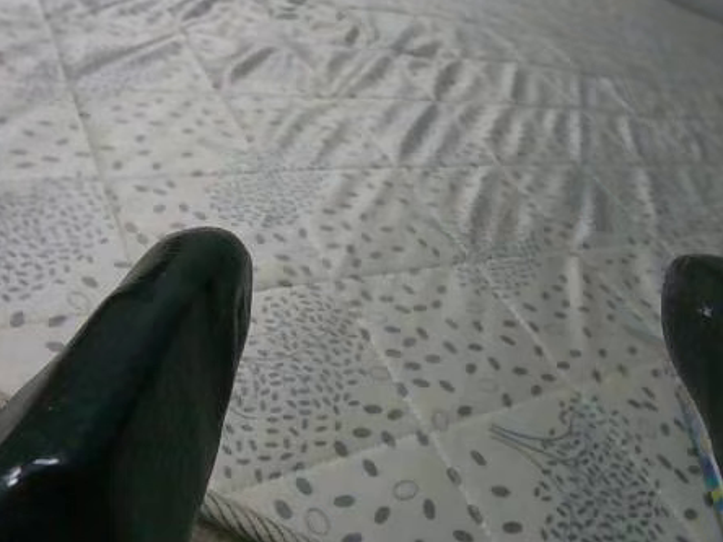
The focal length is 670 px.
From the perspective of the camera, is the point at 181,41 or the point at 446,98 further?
the point at 446,98

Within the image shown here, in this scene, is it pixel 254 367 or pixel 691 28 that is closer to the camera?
pixel 254 367

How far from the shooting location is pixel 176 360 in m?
0.074

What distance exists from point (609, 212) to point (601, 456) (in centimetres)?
25.5

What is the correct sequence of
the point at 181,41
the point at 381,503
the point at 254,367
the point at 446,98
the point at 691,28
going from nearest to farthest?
the point at 381,503
the point at 254,367
the point at 181,41
the point at 446,98
the point at 691,28

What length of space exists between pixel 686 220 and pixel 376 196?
301 mm

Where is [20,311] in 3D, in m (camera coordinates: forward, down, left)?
(0.309, 0.018, 0.152)

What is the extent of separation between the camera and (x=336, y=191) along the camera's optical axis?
43.9 centimetres

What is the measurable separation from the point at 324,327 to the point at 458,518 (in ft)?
0.379

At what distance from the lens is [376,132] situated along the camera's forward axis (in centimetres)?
51.3

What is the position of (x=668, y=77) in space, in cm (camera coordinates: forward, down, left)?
(86.9, -27.2, -43.2)

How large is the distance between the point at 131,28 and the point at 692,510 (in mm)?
515

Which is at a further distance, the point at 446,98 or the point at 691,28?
the point at 691,28

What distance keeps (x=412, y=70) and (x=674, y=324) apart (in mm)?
561

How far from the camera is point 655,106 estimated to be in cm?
76.1

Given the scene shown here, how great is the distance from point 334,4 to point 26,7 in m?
0.300

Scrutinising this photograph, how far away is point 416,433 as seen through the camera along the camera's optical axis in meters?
0.314

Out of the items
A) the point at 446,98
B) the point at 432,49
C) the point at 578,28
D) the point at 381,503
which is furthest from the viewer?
the point at 578,28

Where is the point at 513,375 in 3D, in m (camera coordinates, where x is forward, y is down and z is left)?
(0.359, 0.057, -0.084)

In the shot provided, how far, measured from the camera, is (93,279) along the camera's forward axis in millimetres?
333

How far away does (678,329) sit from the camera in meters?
0.094

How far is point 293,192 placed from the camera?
0.427m

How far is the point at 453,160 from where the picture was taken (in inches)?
20.25
